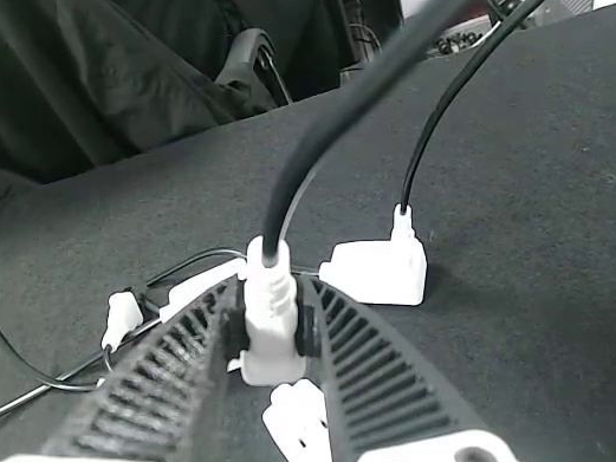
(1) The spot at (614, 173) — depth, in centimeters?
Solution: Roughly 28.3 centimeters
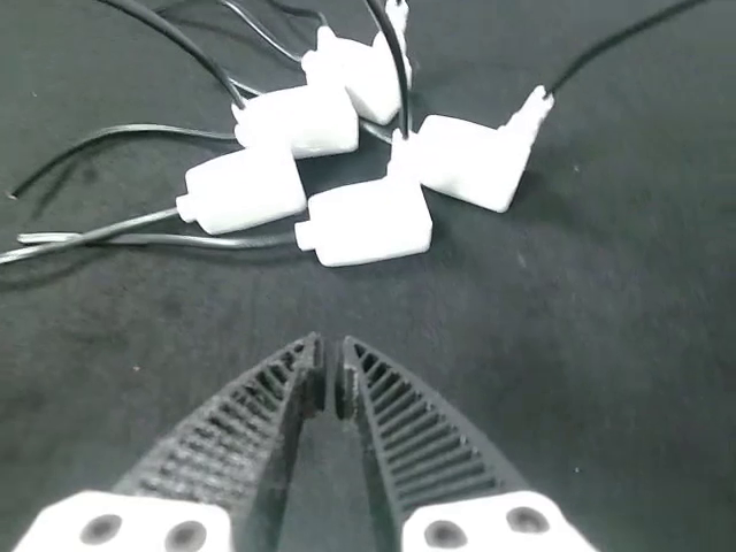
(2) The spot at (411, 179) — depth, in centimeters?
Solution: Roughly 21.1 centimeters
